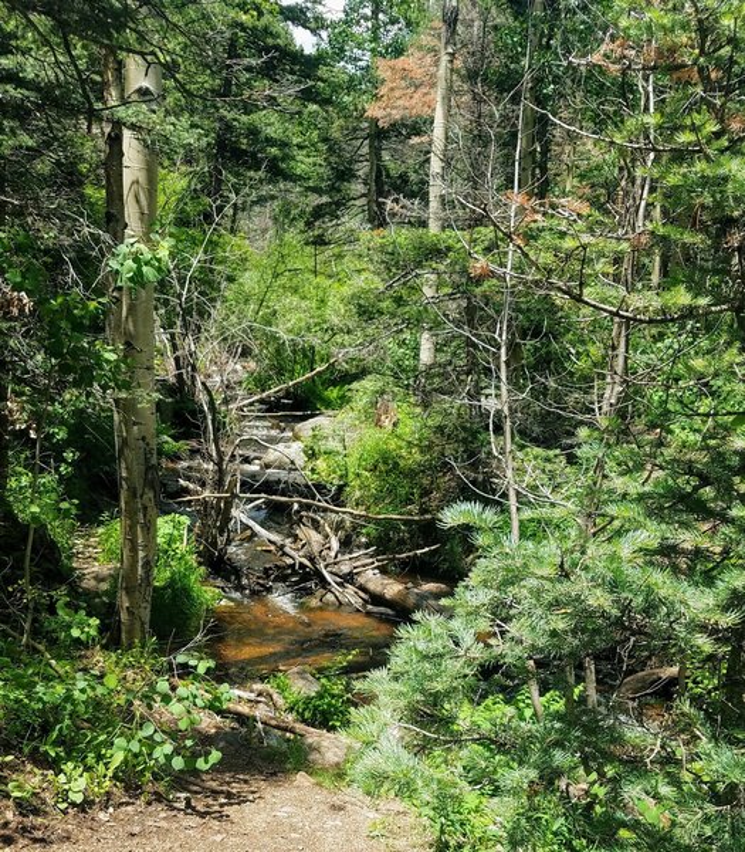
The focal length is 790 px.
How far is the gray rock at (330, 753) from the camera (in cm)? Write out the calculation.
Edge pixels: (304, 747), (352, 747)
Physical span: about 32.0 cm
Apparent span = 352 - 304 = 48 px
Distance from the camera = focal length * physical span / apparent span = 790 * 32.0 / 48 = 526.7 cm
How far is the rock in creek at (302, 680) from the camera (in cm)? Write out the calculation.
Edge pixels: (291, 667), (313, 694)
Physical span: about 27.8 cm
Apparent span = sqrt((313 - 291)^2 + (694 - 667)^2) = 35 px
Distance from the camera = focal length * physical span / apparent span = 790 * 27.8 / 35 = 627.5 cm
